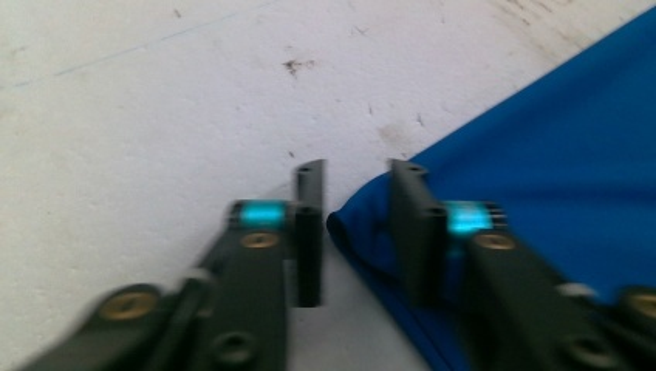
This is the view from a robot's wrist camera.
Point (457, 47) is 0 millimeters above the table.
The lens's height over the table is 106 millimeters.
